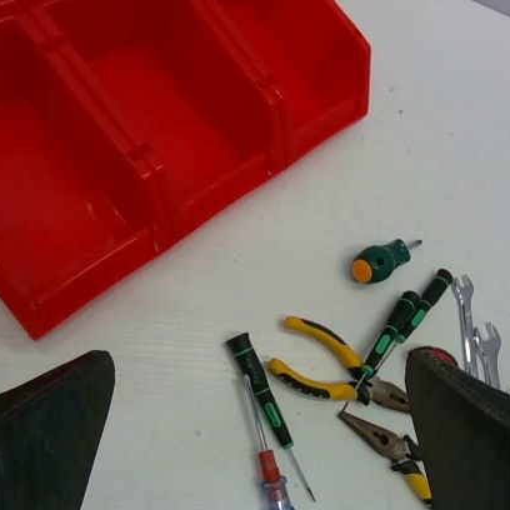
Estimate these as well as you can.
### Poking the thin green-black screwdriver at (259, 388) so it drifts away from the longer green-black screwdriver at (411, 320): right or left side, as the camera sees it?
Right

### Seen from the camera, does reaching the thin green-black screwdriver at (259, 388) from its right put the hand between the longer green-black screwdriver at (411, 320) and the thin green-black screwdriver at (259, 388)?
Yes

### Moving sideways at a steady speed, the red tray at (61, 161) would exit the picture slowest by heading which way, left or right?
Right

